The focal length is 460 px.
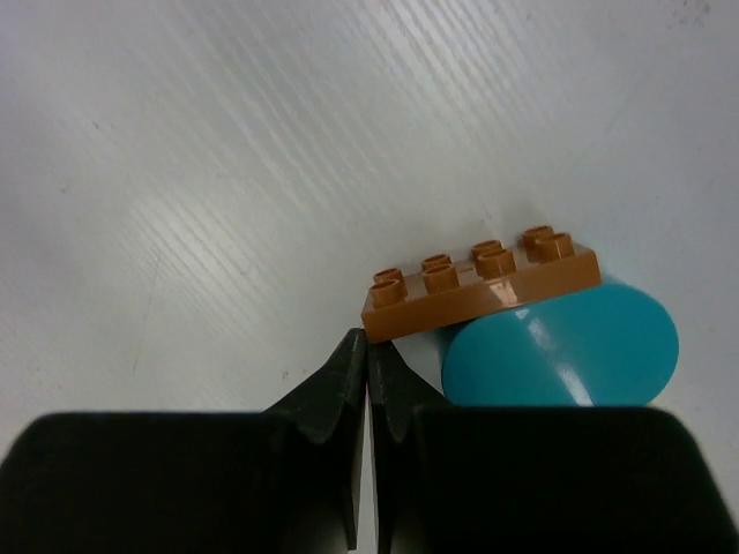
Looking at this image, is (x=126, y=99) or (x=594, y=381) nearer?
(x=594, y=381)

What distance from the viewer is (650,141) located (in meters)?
0.135

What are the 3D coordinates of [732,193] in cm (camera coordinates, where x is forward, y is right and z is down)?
(13.6, 11.1, -2.5)

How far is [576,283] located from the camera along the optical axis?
12.0 cm

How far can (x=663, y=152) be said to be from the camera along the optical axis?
0.136m

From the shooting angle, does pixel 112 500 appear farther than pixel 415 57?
No

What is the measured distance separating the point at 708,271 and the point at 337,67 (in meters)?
0.133

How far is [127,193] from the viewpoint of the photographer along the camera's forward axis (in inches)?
6.08

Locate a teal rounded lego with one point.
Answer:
(566, 351)

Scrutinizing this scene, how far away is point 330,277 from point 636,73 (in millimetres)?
111

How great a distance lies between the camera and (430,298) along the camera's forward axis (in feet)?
0.412

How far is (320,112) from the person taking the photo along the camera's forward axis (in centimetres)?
14.3

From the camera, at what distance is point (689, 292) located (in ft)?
0.473

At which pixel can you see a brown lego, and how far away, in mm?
[485,289], 123 mm

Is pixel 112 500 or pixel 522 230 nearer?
pixel 112 500

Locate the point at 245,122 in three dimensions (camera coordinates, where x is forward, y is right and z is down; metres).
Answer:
(0.145, -0.038, -0.049)

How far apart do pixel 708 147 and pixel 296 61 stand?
0.416ft

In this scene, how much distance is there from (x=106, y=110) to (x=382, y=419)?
138mm

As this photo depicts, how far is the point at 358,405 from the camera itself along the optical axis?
0.310 ft
